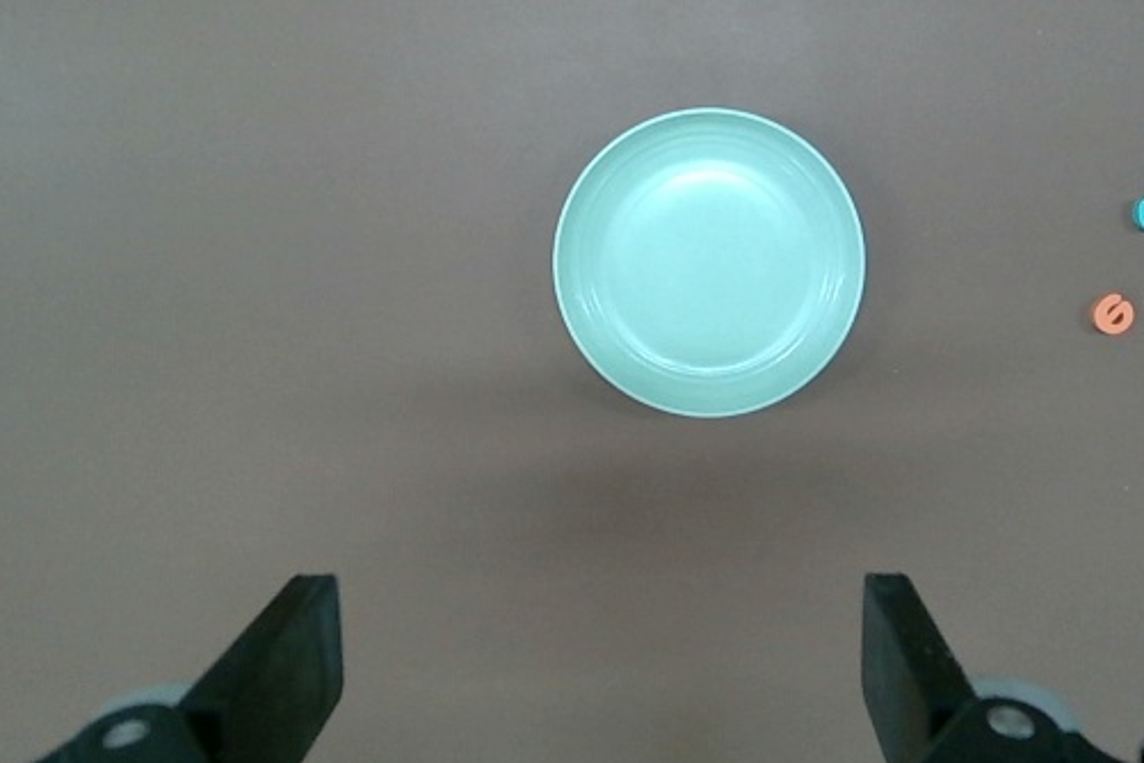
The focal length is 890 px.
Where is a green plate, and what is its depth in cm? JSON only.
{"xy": [711, 250], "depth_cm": 57.7}
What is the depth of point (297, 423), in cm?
60.1
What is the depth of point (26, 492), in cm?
61.0
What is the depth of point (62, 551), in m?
0.614
